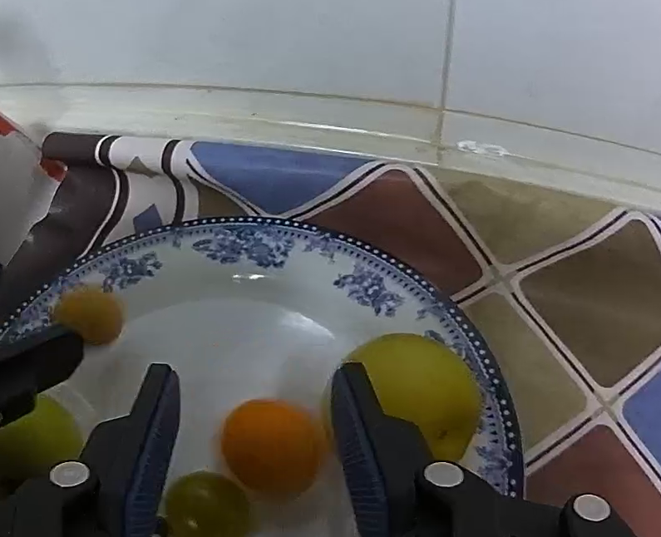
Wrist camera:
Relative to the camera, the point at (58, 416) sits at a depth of 14.6 centimeters.
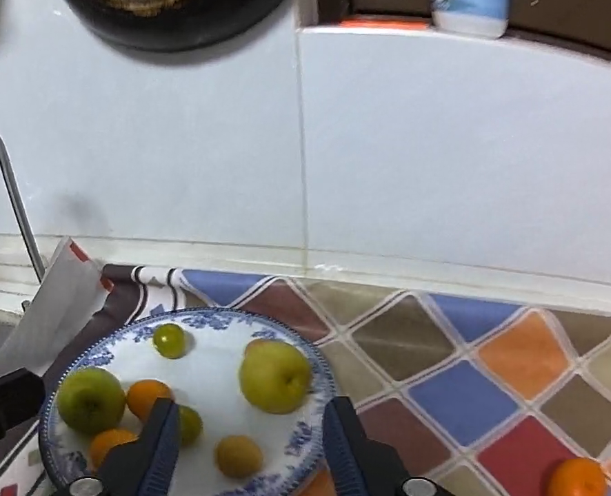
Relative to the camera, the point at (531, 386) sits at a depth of 30.1 centimeters.
